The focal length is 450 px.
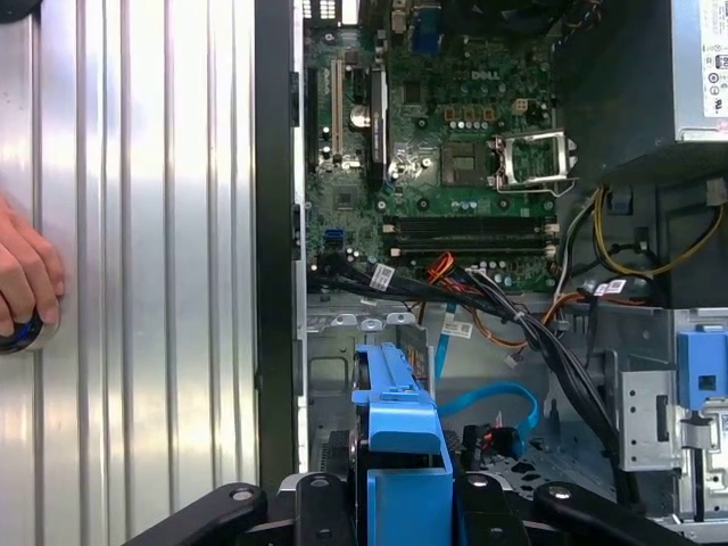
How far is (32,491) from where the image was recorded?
0.406m

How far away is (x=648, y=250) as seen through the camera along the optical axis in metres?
0.430

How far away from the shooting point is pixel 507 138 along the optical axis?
1.338 feet

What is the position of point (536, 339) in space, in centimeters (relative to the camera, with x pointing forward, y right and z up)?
(34.6, 13.4, -4.7)

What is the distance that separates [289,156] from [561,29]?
0.303 metres

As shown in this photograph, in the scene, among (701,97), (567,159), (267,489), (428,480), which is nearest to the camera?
(428,480)

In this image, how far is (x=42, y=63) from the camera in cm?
41.1

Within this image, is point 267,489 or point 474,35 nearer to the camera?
point 267,489

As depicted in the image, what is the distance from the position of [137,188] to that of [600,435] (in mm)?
430

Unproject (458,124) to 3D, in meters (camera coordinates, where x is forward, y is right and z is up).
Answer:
(0.415, 0.090, 0.141)

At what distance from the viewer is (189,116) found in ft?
1.375

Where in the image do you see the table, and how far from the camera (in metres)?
(147,228), 0.415 metres

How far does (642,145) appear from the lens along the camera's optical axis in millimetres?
310

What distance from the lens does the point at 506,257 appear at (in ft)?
1.344

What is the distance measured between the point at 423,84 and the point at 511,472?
349 mm

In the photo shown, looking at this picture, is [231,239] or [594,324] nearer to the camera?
[594,324]

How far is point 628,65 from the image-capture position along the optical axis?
1.059 ft

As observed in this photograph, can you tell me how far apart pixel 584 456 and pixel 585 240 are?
7.69 inches
